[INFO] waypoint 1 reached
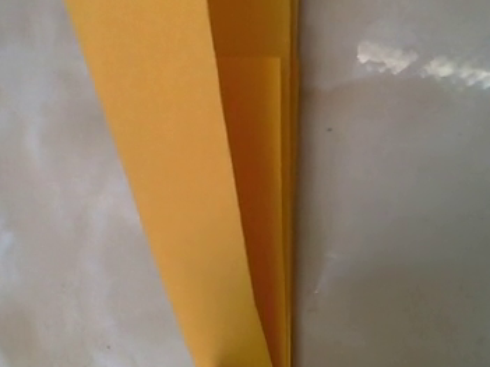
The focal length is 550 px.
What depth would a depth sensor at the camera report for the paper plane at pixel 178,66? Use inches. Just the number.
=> 3.3
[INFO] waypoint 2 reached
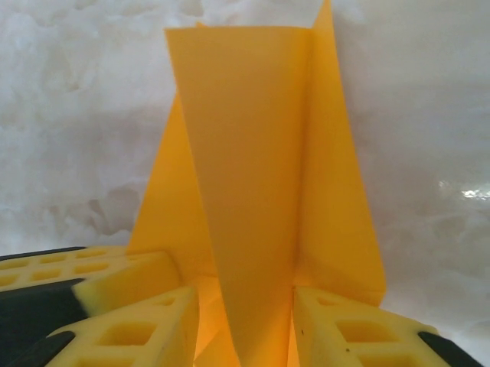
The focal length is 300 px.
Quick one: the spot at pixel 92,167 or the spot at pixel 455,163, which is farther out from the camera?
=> spot at pixel 92,167
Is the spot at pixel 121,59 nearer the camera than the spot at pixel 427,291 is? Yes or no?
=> No.
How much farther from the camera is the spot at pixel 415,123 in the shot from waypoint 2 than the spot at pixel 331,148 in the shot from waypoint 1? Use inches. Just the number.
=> 1.2
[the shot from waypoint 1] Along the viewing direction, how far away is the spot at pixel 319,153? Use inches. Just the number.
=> 3.1
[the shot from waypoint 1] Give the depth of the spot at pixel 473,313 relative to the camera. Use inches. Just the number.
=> 2.7
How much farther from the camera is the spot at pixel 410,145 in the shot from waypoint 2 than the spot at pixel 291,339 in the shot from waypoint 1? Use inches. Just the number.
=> 0.9
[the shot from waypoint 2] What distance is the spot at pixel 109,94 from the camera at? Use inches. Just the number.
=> 6.4
